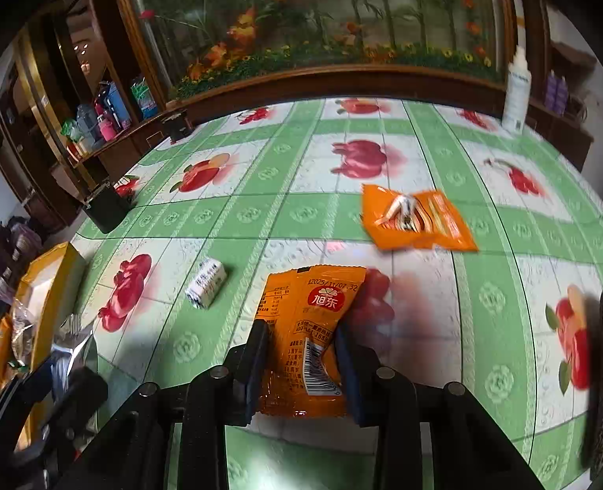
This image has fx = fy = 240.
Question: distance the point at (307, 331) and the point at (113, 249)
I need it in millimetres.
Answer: about 275 mm

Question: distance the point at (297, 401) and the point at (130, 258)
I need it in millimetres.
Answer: about 232 mm

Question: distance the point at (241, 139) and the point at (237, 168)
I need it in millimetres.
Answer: about 100 mm

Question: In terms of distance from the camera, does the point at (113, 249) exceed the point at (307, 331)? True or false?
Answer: true

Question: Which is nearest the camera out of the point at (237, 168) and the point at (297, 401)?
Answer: the point at (297, 401)

